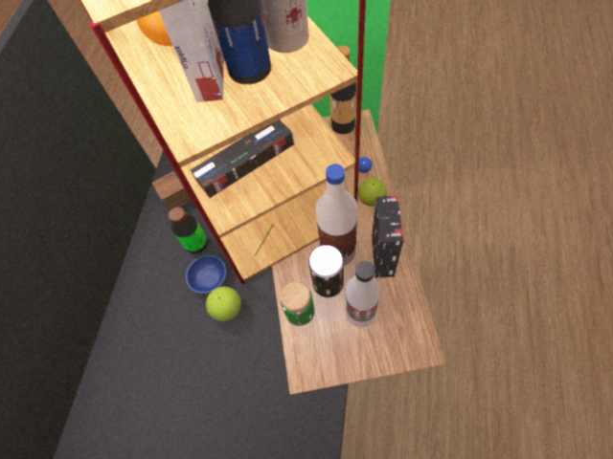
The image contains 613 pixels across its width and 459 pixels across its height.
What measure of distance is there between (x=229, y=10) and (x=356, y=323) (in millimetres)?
592

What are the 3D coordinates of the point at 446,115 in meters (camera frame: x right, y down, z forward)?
(0.662, -0.539, 2.118)

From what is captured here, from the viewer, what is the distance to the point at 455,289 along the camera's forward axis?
1729 mm

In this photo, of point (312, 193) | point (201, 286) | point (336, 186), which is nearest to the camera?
point (336, 186)

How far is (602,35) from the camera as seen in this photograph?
2.28 meters

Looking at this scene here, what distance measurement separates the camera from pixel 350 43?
1.27 metres

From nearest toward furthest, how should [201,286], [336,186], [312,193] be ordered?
[336,186] < [201,286] < [312,193]

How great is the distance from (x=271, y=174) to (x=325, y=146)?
0.11 m

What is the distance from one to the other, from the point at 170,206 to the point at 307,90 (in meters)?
0.54

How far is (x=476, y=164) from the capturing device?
6.494 feet

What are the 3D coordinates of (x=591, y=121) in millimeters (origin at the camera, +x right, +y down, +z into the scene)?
(1310, -495, 2038)

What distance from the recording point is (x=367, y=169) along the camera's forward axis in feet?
3.42

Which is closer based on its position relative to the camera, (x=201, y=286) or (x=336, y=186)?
(x=336, y=186)

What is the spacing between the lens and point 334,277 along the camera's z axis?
2.760 ft

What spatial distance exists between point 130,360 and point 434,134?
5.404ft

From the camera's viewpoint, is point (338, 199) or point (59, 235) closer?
point (338, 199)

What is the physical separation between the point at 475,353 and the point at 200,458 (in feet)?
3.70

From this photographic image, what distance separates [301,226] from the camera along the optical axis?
39.51 inches

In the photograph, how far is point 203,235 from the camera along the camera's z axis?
3.236ft

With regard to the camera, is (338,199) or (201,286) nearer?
(338,199)

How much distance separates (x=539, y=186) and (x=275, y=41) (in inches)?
64.30

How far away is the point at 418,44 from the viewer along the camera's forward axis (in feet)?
7.69

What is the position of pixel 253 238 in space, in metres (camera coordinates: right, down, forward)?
(-0.115, 0.020, 0.999)
